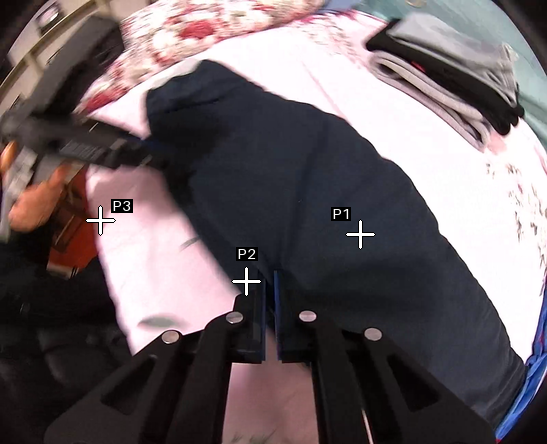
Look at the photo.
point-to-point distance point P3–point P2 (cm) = 17.7
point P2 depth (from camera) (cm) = 13.9
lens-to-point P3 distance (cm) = 17.4
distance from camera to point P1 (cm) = 14.1
